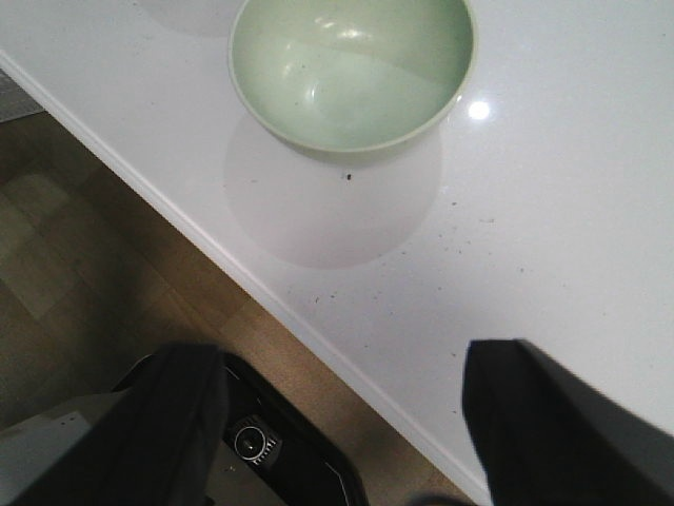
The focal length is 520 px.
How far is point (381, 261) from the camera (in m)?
0.306
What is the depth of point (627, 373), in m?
0.277
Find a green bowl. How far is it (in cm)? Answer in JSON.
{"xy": [342, 76], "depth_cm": 33.4}
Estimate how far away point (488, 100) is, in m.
0.335
